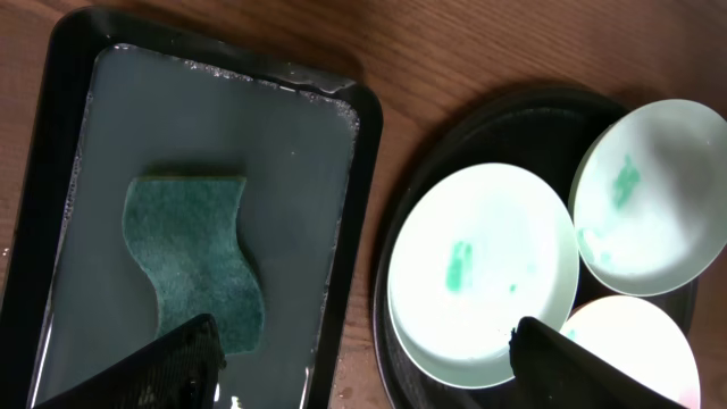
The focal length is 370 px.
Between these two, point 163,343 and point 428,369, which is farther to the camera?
point 428,369

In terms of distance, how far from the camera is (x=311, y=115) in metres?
0.269

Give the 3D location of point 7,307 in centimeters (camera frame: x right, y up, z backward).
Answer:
(-20.3, -5.8, -20.7)

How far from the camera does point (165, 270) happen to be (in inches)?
8.95

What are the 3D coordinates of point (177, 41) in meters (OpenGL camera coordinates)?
(-0.117, 0.101, -0.226)

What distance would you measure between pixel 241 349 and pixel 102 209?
0.126 m

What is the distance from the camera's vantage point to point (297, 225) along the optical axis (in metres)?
0.270

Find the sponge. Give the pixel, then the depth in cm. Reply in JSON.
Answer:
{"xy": [194, 267], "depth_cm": 23.2}

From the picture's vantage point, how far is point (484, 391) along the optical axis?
1.079 ft

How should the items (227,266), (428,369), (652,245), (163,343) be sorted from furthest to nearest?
1. (652,245)
2. (428,369)
3. (227,266)
4. (163,343)

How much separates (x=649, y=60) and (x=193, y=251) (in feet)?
1.530

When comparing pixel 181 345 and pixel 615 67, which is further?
pixel 615 67

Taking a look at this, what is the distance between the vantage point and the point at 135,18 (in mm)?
209

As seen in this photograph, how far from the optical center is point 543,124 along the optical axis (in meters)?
0.335

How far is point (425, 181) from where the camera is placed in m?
0.293

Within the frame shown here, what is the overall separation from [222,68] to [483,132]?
209mm

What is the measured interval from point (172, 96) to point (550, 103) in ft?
1.006

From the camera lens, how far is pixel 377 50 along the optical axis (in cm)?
28.8
